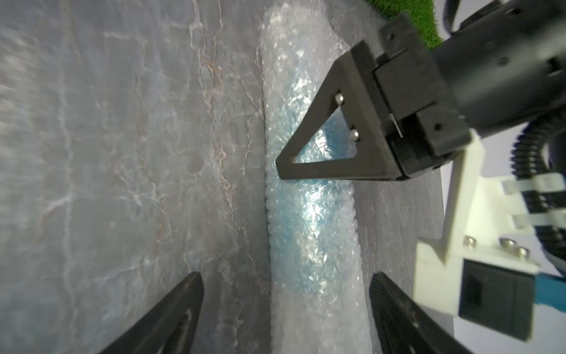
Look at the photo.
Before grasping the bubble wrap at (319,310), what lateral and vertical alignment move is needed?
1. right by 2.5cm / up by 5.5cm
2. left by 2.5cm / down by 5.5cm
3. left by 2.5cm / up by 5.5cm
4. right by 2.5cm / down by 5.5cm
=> 4.
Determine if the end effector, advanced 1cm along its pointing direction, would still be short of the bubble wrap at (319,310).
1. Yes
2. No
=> 1.
